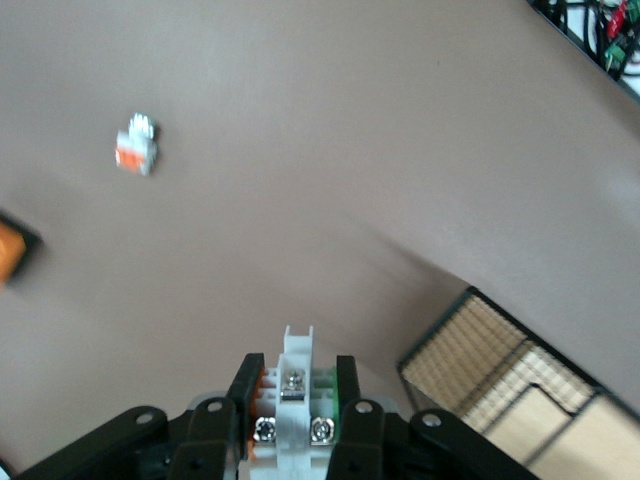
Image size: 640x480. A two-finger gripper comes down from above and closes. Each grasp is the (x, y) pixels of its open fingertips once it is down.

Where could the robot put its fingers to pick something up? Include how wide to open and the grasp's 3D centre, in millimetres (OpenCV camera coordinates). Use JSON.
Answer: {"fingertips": [[136, 180], [140, 108]], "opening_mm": 88, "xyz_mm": [-230, -123, 478]}

